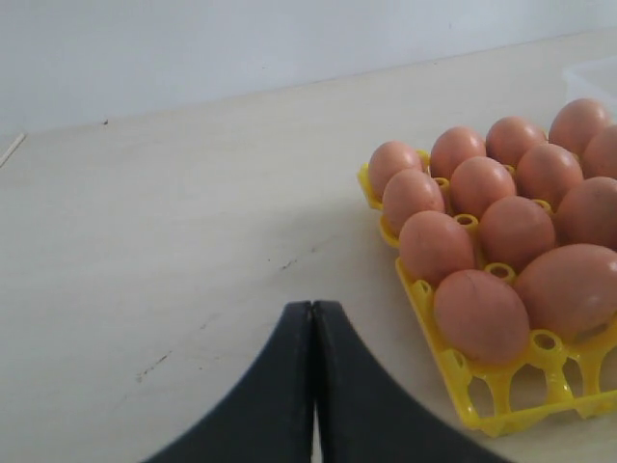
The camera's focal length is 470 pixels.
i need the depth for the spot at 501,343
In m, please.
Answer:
Approx. 0.228 m.
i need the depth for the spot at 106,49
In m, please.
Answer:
Approx. 0.606 m.
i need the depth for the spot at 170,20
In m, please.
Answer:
Approx. 0.594 m.
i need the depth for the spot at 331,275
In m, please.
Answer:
Approx. 0.352 m.
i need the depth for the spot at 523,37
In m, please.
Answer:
Approx. 0.674 m.
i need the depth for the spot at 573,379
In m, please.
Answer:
Approx. 0.244 m.
